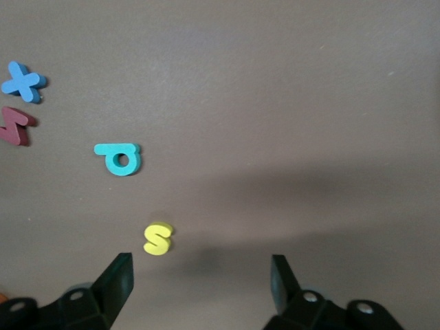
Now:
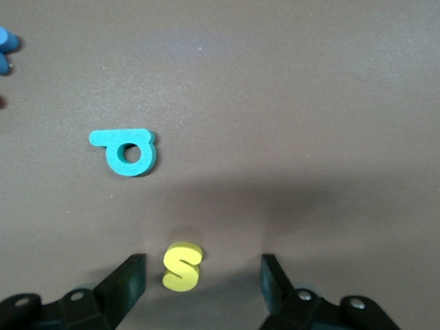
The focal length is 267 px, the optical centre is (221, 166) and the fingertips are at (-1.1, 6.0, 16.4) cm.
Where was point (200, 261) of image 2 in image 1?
[170, 235]
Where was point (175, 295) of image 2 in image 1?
[153, 258]
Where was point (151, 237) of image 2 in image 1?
[137, 218]
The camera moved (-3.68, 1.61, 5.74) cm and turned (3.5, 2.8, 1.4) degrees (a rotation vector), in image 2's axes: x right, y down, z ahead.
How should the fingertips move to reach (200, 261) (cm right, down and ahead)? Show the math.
In image 1: (170, 235)
Lens distortion: small
Corrected for the turn = (170, 235) rotated by (-3.5, -2.8, -1.4) degrees = (157, 255)
Shift in x = 157 - 200 = -43 px
Pixels from centre = 157 - 221 = -64 px
Depth = (focal length * move right - pixels from centre * move ahead) / shift = (267 * (-3.68) - (-64) * 5.74) / (-43) = (-982.56 - (-367.36)) / (-43) = -615.2 / (-43) = 14.3 cm
Right of the camera = (x - centre x) * depth / focal length = (200 - 221) * 14.3 / 267 = -1.1 cm
Down from the camera = (y - centre y) * depth / focal length = (261 - 166) * 14.3 / 267 = 5.1 cm
From the fingertips = (right, down, depth) - fingertips = (-1.1, 5.1, 14.3) - (-1.1, 6.0, 16.4) = (0.0, -0.9, -2.1) cm
Between the fingers? maybe
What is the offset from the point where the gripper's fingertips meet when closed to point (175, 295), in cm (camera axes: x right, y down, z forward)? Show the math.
In image 1: (153, 258)
Lens distortion: small
Corrected for the turn = (153, 258) rotated by (-3.5, -2.8, -1.4) degrees = (140, 280)
Shift in x = 140 - 175 = -35 px
Pixels from centre = 140 - 221 = -81 px
Depth = (focal length * move right - pixels from centre * move ahead) / shift = (267 * (-3.68) - (-81) * 5.74) / (-35) = (-982.56 - (-464.94)) / (-35) = -517.62 / (-35) = 14.8 cm
Right of the camera ≈ -2.6 cm
Down from the camera ≈ 7.3 cm
From the fingertips = (right, down, depth) - fingertips = (-2.6, 7.3, 14.8) - (-1.1, 6.0, 16.4) = (-1.5, 1.3, -1.6) cm
Between the fingers? maybe
